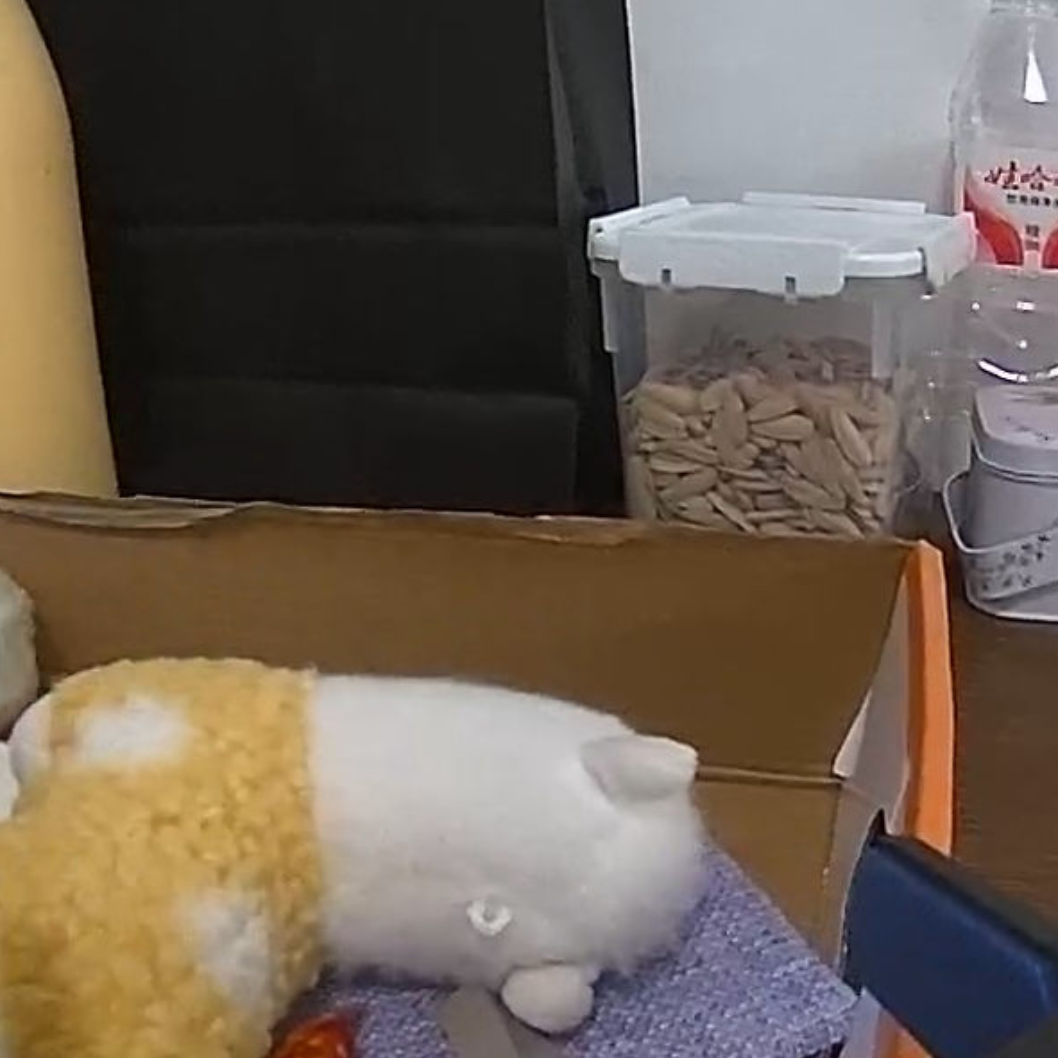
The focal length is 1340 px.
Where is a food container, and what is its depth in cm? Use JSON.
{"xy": [776, 326], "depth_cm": 41.7}
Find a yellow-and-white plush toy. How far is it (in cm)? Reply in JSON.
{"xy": [219, 835], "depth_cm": 19.5}
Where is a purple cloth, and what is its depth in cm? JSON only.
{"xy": [745, 996], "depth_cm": 21.5}
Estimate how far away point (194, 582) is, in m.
0.377
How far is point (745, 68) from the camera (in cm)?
52.2
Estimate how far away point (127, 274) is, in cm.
53.8
